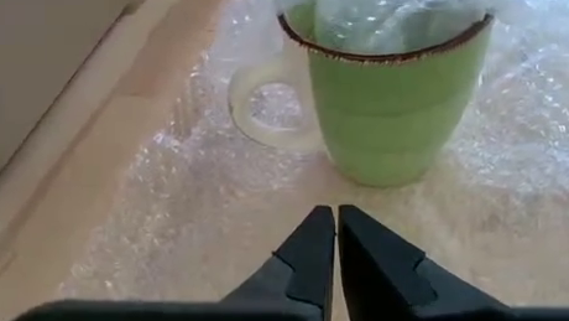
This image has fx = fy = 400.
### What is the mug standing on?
A sheet of bubble wrap

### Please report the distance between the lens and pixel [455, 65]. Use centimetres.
14.4

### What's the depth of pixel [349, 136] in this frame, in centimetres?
18.5

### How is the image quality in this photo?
The picture is somewhat soft and low in detail, with bright glints on the plastic.

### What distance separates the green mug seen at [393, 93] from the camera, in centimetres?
15.2

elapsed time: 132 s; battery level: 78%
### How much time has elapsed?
The elapsed time is 132 s.

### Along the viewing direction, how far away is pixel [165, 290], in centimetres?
20.8

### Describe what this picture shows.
A green mug with a brown rim and a pale handle stands on clear bubble wrap, with more wrap stuffed inside it and dark gripper fingers pointing toward it from below.

